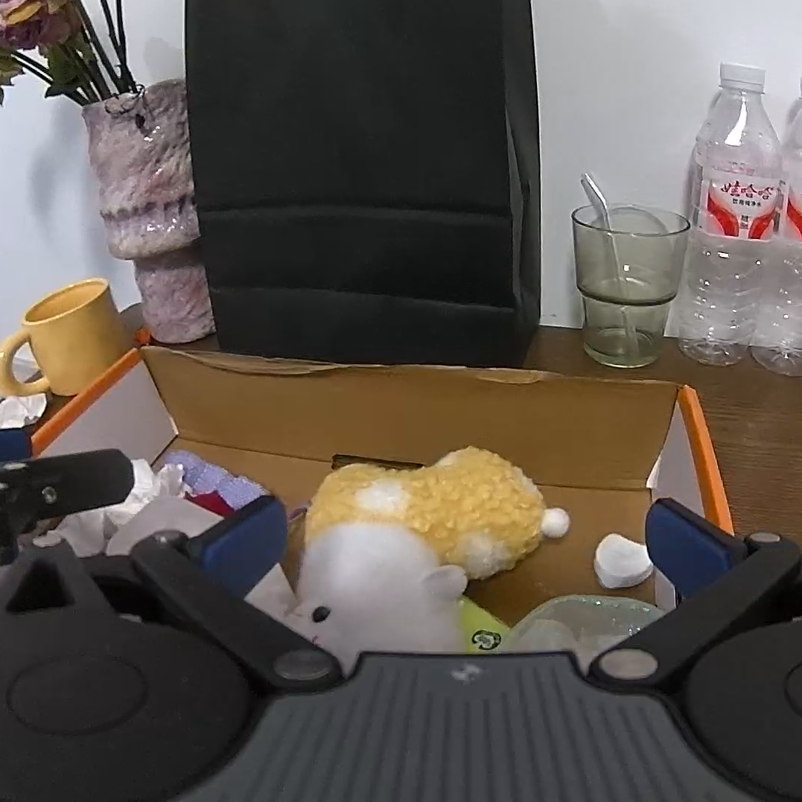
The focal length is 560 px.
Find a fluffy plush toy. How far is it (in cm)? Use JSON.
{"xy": [476, 511], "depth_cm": 21.9}
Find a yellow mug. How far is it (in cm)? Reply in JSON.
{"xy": [76, 333], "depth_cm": 38.8}
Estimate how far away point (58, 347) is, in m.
0.382
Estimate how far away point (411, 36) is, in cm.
28.7
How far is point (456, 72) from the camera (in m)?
0.289
